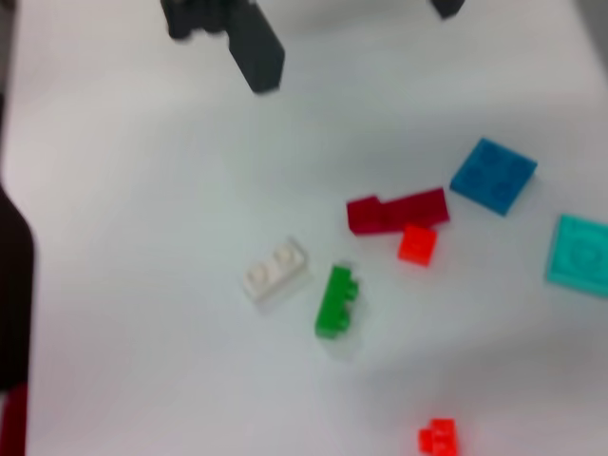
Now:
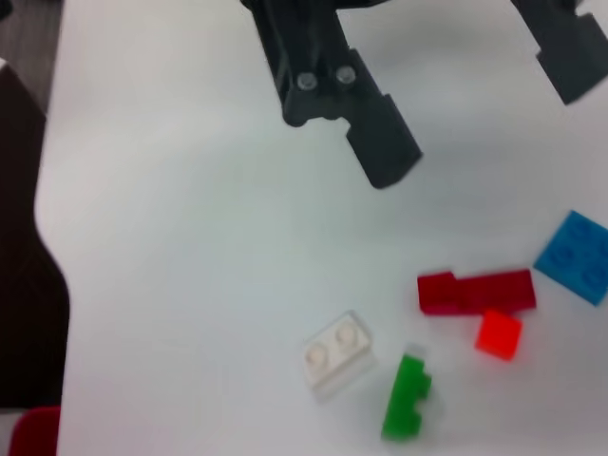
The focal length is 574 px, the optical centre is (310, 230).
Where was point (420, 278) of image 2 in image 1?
[349, 204]
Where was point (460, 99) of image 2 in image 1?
[385, 49]
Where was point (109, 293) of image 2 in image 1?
[71, 236]
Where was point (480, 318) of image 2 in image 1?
[401, 234]
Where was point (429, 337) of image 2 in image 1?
[359, 254]
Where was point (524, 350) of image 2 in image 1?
[441, 258]
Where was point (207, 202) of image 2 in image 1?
[158, 153]
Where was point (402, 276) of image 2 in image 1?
[334, 205]
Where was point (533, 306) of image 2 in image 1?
[447, 219]
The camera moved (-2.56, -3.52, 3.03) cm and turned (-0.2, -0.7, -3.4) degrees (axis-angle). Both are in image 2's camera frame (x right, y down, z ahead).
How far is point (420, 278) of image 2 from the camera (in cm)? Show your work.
Same point in image 1: (349, 204)
Lens distortion: small
Corrected for the turn = (349, 204) rotated by (0.2, 0.7, 3.4) degrees = (358, 205)
Disparity in y = 205 − 278 = -73 px
Pixels from centre = 205 − 230 = -25 px
Depth = (focal length × move down − pixels from centre × move ahead) ÷ disparity = (574 × (-3.52) − (-25) × 3.03) ÷ (-73) = (-2020.48 − (-75.75)) ÷ (-73) = -1944.73 ÷ (-73) = 26.6 cm
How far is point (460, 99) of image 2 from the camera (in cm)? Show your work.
Same point in image 1: (385, 49)
Lens distortion: small
Corrected for the turn = (385, 49) rotated by (0.2, 0.7, 3.4) degrees = (403, 51)
Disparity in x = 403 − 460 = -57 px
Pixels from centre = 403 − 310 = 93 px
Depth = (focal length × move right − pixels from centre × move ahead) ÷ disparity = (574 × (-2.56) − 93 × 3.03) ÷ (-57) = (-1469.44 − 281.79) ÷ (-57) = -1751.23 ÷ (-57) = 30.7 cm
